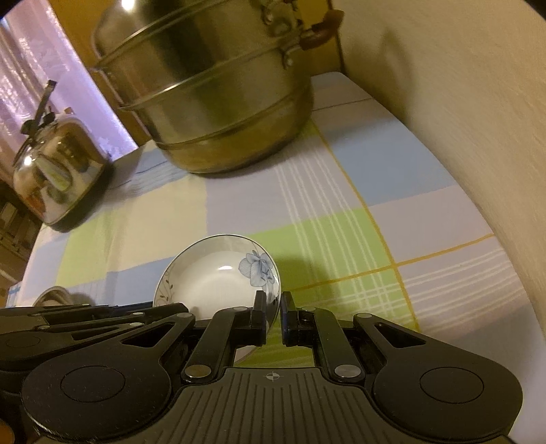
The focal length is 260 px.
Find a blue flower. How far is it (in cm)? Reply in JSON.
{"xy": [256, 267], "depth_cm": 16.9}
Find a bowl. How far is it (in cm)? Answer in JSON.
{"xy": [220, 272], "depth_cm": 18.1}
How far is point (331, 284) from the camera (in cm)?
21.4
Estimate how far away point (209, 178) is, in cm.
35.0
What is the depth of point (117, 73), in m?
0.212
